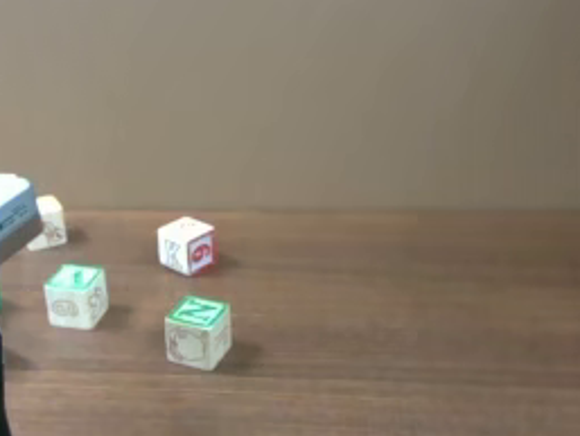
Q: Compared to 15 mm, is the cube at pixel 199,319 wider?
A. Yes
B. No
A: A
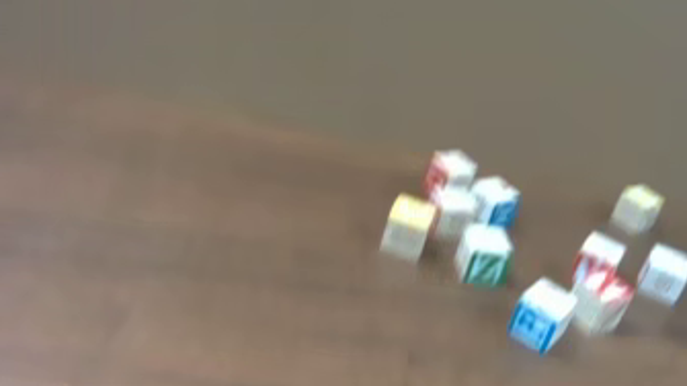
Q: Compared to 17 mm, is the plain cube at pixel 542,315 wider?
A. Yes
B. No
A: A
